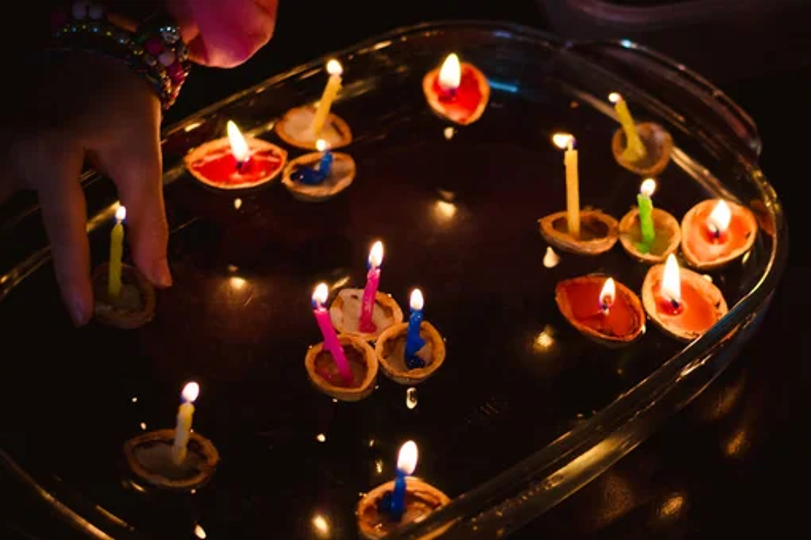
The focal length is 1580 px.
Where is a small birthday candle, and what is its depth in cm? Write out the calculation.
Pixel: (116, 254)
Opposite edges: (113, 299), (120, 207)
Size in pixels = √((120 − 113)² + (299 − 207)²) = 92 px
Physical size ≈ 3.5 cm
Distance from the camera = focal length × physical size ÷ size in pixels = 1580 × 3.5 ÷ 92 = 60.1 cm
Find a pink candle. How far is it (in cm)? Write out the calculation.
Pixel: (329, 332)
Opposite edges: (315, 288), (349, 385)
Size in pixels = √((349 − 315)² + (385 − 288)²) = 103 px
Physical size ≈ 3.8 cm
Distance from the camera = focal length × physical size ÷ size in pixels = 1580 × 3.8 ÷ 103 = 58.3 cm
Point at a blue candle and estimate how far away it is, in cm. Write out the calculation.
Pixel: (414, 331)
Opposite edges: (412, 369), (417, 289)
Size in pixels = √((417 − 412)² + (369 − 289)²) = 80 px
Physical size ≈ 3.0 cm
Distance from the camera = focal length × physical size ÷ size in pixels = 1580 × 3.0 ÷ 80 = 59.2 cm
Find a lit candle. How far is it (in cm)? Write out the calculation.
Pixel: (571, 183)
Opposite edges: (565, 134), (576, 237)
Size in pixels = √((576 − 565)² + (237 − 134)²) = 104 px
Physical size ≈ 4.3 cm
Distance from the camera = focal length × physical size ÷ size in pixels = 1580 × 4.3 ÷ 104 = 65.3 cm
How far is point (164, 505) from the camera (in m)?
0.563
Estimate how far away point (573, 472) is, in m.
0.553
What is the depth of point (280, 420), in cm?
59.0
